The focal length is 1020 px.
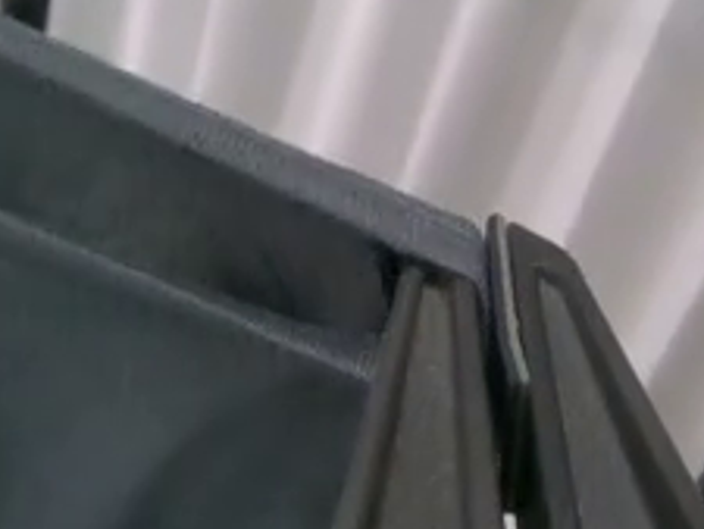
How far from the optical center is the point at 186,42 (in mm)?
1716

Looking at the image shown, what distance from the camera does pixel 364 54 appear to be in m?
1.494

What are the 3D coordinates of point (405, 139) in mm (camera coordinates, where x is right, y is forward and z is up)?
(80, 1527, 189)

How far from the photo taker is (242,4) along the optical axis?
1593 mm

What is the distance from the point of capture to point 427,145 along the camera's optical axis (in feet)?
4.825

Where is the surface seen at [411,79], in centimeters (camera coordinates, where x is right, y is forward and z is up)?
(8.7, 147.9, 26.9)

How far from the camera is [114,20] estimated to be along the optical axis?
176.6cm

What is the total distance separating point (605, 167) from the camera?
1.318 meters

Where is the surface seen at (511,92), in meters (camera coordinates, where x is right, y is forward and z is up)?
(0.219, 1.385, 0.236)

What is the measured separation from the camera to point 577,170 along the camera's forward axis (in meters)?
1.348

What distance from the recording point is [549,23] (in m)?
1.325

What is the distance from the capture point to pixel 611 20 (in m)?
1.271
